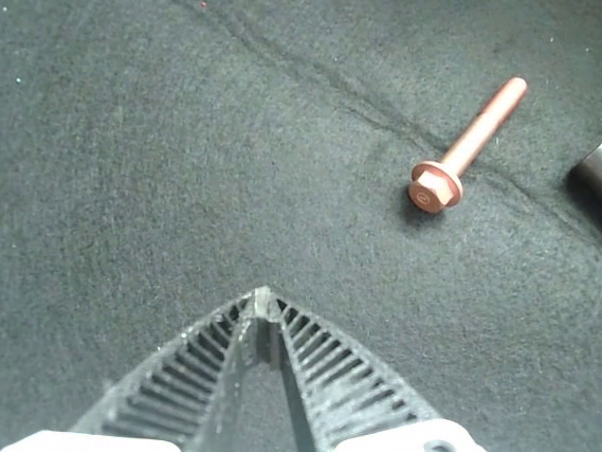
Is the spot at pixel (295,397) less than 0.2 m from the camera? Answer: yes
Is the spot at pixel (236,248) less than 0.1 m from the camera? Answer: no
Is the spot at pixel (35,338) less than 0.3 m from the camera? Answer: yes
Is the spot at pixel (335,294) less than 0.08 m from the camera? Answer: no
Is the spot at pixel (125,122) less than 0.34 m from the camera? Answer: yes
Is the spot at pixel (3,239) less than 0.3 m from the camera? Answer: yes
